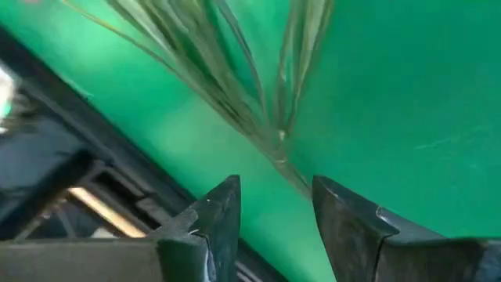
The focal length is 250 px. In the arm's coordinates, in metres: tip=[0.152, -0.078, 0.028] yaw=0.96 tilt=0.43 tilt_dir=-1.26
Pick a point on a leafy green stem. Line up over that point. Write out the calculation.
Leafy green stem: at (270, 133)
Going straight down, the gripper lands at: (290, 136)
Error right in the image ≈ -0.011 m
Error up in the image ≈ 0.001 m
Image right, in the arm's axes = (cos(yaw), sin(yaw)) = (cos(0.96), sin(0.96)) = (0.574, 0.819)
Image up, in the arm's axes = (-sin(yaw), cos(yaw)) = (-0.819, 0.574)
Move = error right * image right + error up * image up = -0.011 * (0.574, 0.819) + 0.001 * (-0.819, 0.574) = (-0.007, -0.008) m
Target = tip + move = (0.152, -0.078) + (-0.007, -0.008) = (0.145, -0.086) m
Length of the move = sqrt((-0.007)^2 + (-0.008)^2) = 0.011 m
Lined up before moving (within 0.02 m)? 0.011 < 0.02, so yes
